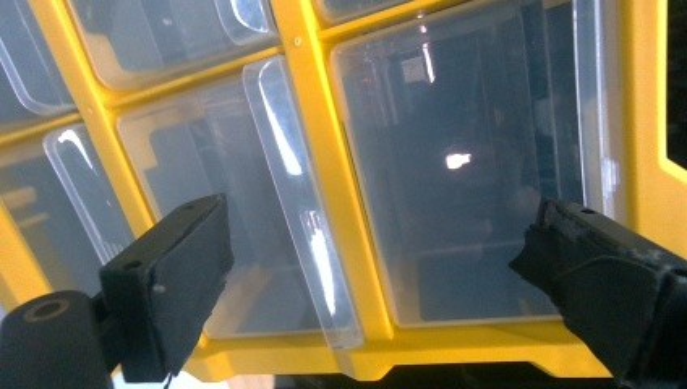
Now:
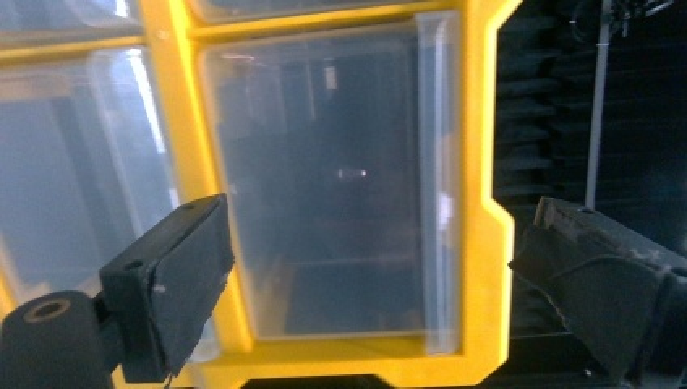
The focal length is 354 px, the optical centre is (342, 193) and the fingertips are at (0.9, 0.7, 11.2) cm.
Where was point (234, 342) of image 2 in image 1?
[376, 330]
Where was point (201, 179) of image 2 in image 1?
[339, 171]
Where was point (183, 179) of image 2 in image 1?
[322, 173]
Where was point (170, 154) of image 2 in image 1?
[310, 151]
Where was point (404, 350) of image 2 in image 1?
[559, 336]
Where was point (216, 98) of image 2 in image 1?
[348, 93]
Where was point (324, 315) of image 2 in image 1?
[464, 300]
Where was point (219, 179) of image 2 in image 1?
[354, 170]
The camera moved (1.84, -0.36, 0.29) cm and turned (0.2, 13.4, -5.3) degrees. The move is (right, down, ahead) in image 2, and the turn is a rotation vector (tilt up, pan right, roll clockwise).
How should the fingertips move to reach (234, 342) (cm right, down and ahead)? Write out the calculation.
In image 1: (376, 330)
Lens distortion: small
Corrected for the turn = (376, 330) rotated by (-0.2, -13.4, 5.3) degrees = (280, 331)
Shift in x = 280 - 234 = 46 px
Pixels from centre = 280 - 342 = -62 px
Depth = (focal length · move right - pixels from centre · move ahead) / shift = (354 · 1.84 - (-62) · 0.29) / 46 = (651.36 - (-17.98)) / 46 = 669.34 / 46 = 14.6 cm
Right of the camera = (x - centre x) · depth / focal length = (234 - 342) · 14.6 / 354 = -4.5 cm
Down from the camera = (y - centre y) · depth / focal length = (342 - 193) · 14.6 / 354 = 6.1 cm
Offset = (right, down, depth) - fingertips = (-4.5, 6.1, 14.6) - (0.9, 0.7, 11.2) = (-5.4, 5.4, 3.4) cm
Between the fingers? no
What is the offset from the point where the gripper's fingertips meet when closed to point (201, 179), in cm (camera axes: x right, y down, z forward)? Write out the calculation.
In image 1: (339, 171)
Lens distortion: small
Corrected for the turn = (339, 171) rotated by (-0.2, -13.4, 5.3) degrees = (257, 168)
Shift in x = 257 - 201 = 56 px
Pixels from centre = 257 - 342 = -85 px
Depth = (focal length · move right - pixels from centre · move ahead) / shift = (354 · 1.84 - (-85) · 0.29) / 56 = (651.36 - (-24.65)) / 56 = 676.01 / 56 = 12.1 cm
Right of the camera = (x - centre x) · depth / focal length = (201 - 342) · 12.1 / 354 = -4.8 cm
Down from the camera = (y - centre y) · depth / focal length = (179 - 193) · 12.1 / 354 = -0.5 cm
Offset = (right, down, depth) - fingertips = (-4.8, -0.5, 12.1) - (0.9, 0.7, 11.2) = (-5.7, -1.2, 0.9) cm
Between the fingers? no
